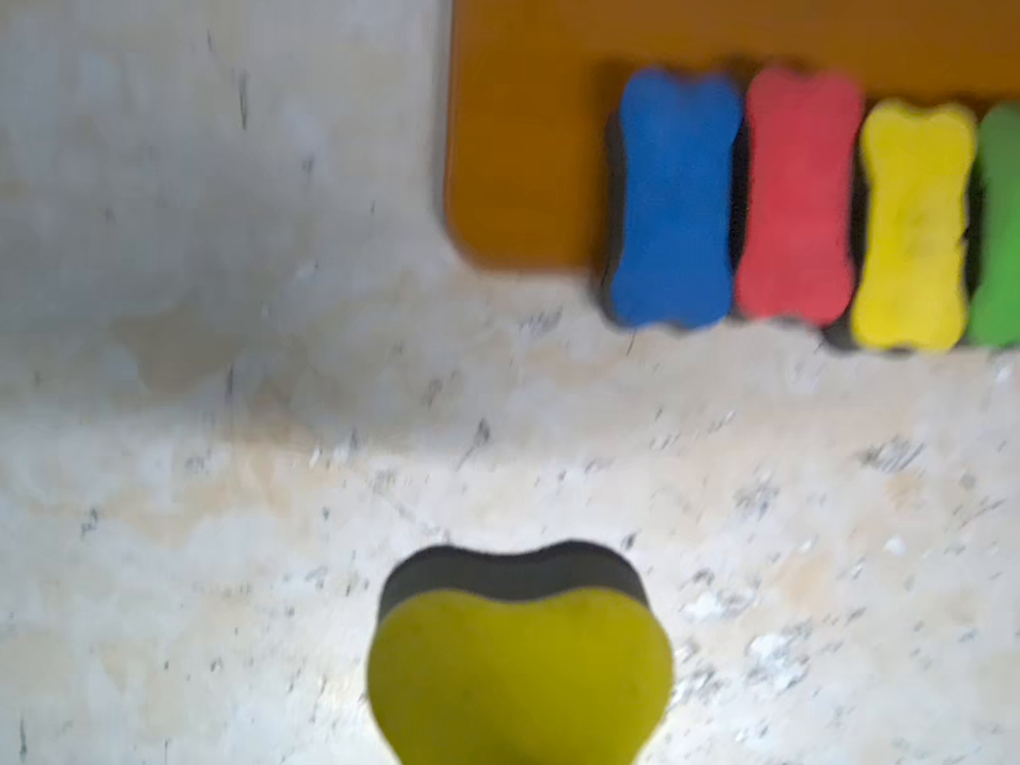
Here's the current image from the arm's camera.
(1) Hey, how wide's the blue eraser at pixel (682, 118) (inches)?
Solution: 1.3in
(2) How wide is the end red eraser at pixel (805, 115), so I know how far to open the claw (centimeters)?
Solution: 3.2cm
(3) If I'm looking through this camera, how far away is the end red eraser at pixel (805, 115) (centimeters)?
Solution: 19.6cm
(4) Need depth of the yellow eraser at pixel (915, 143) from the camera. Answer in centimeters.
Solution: 19.8cm
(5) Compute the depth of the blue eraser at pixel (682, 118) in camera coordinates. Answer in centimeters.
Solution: 19.0cm
